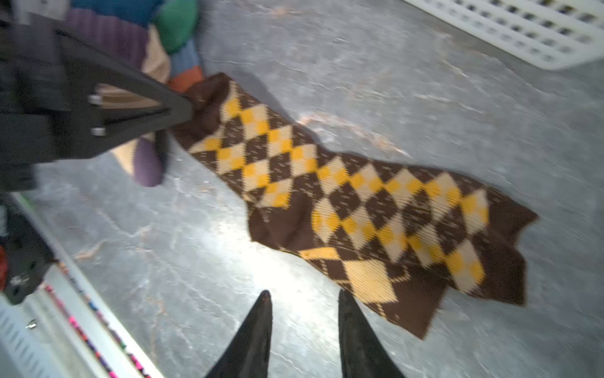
Q: does the gripper need to shift left to line up with the white basket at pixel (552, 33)
(yes/no)
A: No.
Q: End effector frame, image vertical: up or down toward the white basket?
A: Go up.
Q: quick check: the tan argyle sock at pixel (403, 231) left or right of the tool tip
A: The answer is right.
Q: how far forward along the gripper's axis is the tan argyle sock at pixel (403, 231) relative to the finger tips
In centimetres, please.
A: Roughly 7.1 centimetres.
